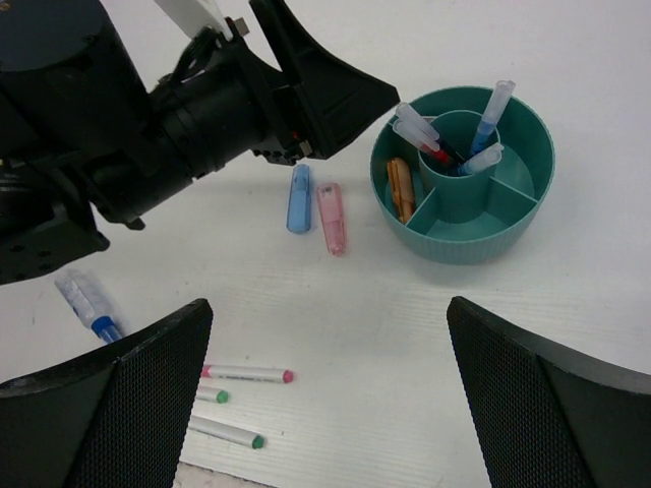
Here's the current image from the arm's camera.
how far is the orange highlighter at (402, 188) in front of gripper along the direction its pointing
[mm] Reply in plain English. Estimated 215 mm.
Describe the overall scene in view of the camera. A black robotic arm or gripper reaches over a white tabletop towards a round, divided green organiser holding several pens and markers. More markers and highlighter-like items in pink, blue and green lie loose on the table. Two dark gripper fingers show at the bottom corners.
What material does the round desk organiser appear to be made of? It appears to be made of plastic.
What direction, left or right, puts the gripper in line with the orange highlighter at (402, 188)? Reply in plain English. Should be right.
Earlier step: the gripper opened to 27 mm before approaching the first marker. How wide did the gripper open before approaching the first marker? 27 mm
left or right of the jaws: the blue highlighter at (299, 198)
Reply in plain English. That's left.
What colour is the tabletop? The tabletop is white.
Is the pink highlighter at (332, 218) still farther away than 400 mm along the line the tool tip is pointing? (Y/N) N.
